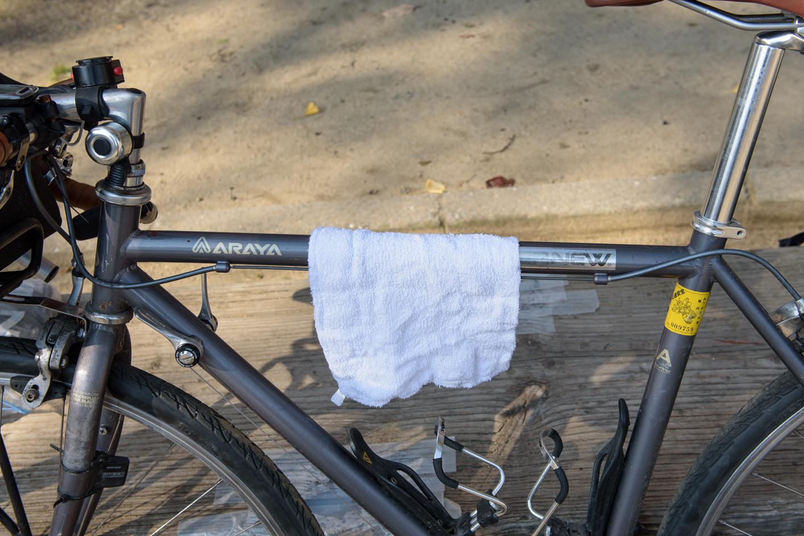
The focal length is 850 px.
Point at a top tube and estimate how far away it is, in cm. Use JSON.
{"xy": [298, 255], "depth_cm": 78.3}
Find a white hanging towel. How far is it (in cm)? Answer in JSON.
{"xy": [411, 308], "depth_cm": 79.7}
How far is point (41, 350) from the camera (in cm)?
80.4
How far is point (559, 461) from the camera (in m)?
1.131
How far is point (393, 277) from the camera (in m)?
0.786
